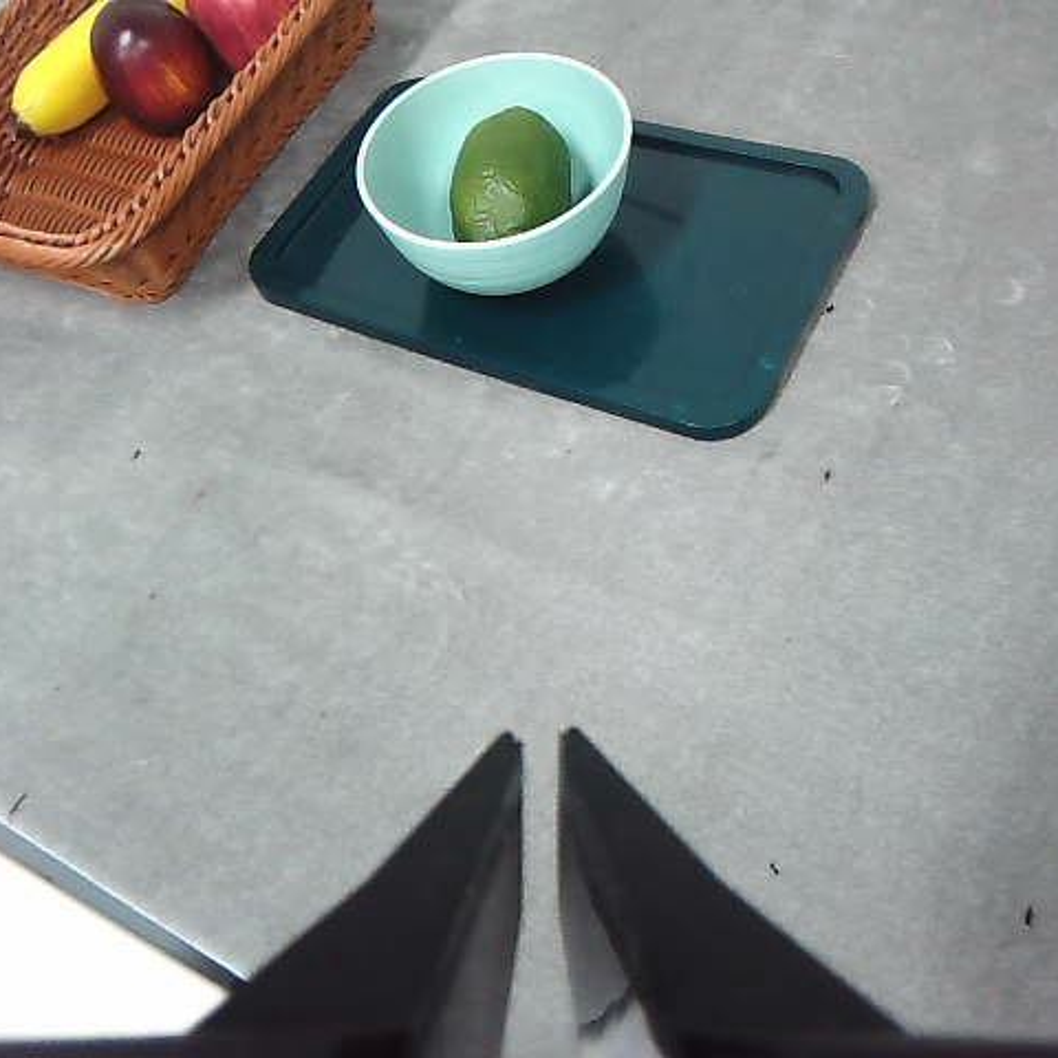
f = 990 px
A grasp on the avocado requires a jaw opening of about 51mm.
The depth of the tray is 442mm.
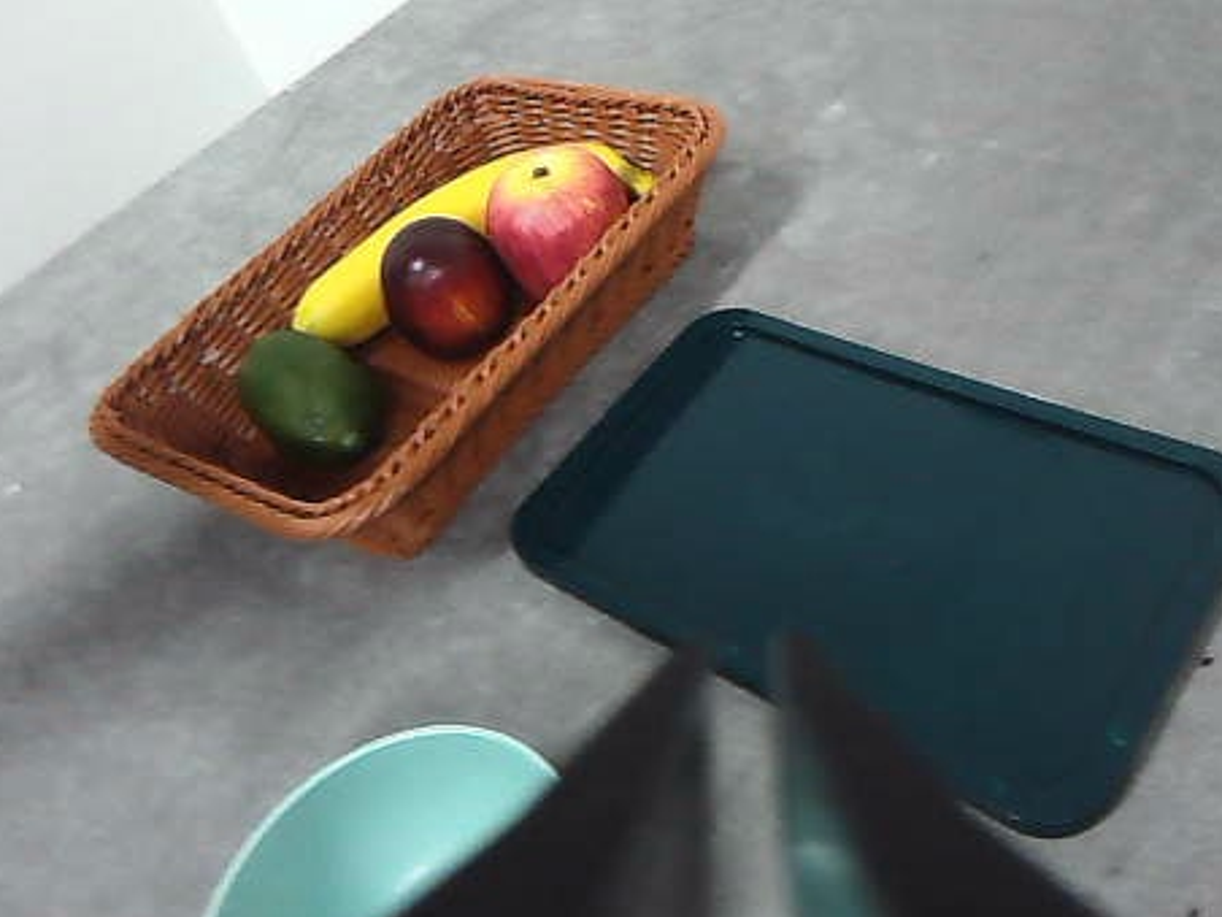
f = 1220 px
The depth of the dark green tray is 468mm.
